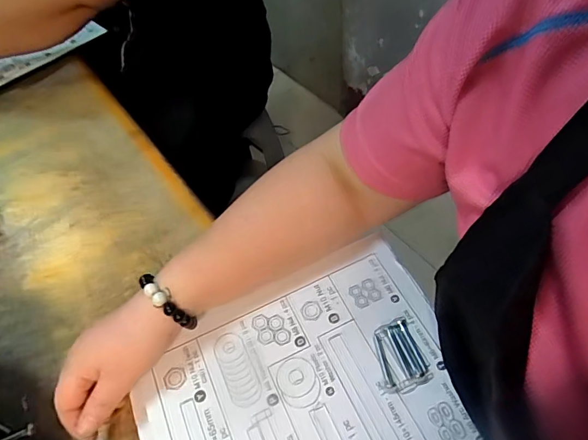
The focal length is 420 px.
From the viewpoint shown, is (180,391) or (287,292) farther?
(287,292)

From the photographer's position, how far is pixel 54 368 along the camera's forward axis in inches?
15.08

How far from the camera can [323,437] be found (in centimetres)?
30.4

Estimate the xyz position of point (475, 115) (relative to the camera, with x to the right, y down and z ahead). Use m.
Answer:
(0.098, -0.057, 0.227)

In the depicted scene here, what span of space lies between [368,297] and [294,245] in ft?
0.267

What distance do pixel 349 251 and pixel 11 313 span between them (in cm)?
34.1

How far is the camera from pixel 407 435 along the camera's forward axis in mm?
299

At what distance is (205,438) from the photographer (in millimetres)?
309

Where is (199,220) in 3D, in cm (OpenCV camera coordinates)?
(-10.4, 0.1, 46.2)

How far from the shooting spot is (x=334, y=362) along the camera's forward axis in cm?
33.3

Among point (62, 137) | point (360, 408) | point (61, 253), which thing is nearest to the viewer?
point (360, 408)

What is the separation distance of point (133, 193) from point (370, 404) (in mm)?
354

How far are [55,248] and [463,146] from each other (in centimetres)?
43.1

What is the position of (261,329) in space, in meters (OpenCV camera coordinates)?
(-0.028, 0.092, 0.352)

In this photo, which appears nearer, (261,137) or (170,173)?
(170,173)

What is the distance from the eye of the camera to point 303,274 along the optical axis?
0.369 m

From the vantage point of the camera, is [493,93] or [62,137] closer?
[493,93]

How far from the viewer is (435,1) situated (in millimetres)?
1141

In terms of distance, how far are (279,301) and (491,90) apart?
0.765 feet

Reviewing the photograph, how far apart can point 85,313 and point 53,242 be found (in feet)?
0.362

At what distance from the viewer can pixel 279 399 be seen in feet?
1.055

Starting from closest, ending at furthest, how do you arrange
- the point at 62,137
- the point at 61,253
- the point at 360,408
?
1. the point at 360,408
2. the point at 61,253
3. the point at 62,137

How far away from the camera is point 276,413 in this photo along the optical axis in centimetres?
31.6
